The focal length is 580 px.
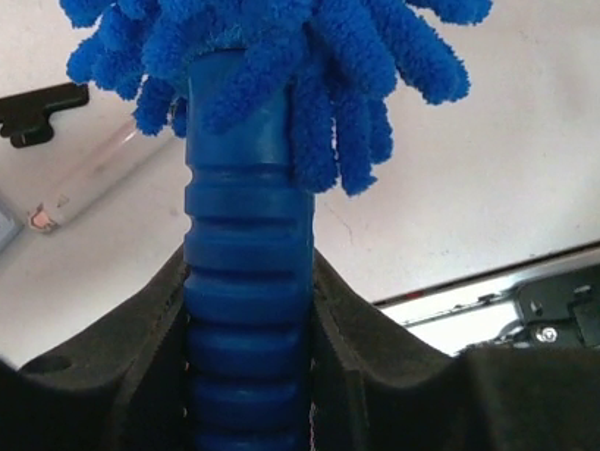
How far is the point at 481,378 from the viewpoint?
0.039 meters

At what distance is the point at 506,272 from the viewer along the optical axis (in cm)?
42.9

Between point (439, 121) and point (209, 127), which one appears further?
point (439, 121)

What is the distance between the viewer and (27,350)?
42.4 centimetres

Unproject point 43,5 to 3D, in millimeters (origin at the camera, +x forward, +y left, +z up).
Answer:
(451, 213, 182)

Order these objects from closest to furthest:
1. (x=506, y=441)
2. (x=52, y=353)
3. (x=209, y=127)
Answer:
(x=506, y=441), (x=52, y=353), (x=209, y=127)

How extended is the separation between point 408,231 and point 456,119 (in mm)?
92

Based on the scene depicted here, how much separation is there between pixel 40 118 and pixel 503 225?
1.176 ft

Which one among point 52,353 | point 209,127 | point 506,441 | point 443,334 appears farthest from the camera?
point 443,334

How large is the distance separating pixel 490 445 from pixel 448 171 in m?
0.411

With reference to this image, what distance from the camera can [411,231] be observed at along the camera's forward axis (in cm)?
43.1

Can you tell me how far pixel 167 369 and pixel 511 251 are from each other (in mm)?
379

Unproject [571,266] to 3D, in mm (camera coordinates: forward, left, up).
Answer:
(427, -192, -28)

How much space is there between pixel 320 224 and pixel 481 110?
0.486ft

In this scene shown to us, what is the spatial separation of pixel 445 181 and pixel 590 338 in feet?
0.469

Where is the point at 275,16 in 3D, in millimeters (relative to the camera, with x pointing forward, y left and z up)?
(94, 4, 35)

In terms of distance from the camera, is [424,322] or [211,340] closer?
[211,340]

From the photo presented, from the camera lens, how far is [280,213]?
0.358 feet

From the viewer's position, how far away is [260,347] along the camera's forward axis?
10.8cm

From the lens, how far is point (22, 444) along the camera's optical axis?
43 millimetres

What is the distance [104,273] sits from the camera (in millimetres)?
429

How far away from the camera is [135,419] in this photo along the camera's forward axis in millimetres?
66

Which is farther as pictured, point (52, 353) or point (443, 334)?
point (443, 334)
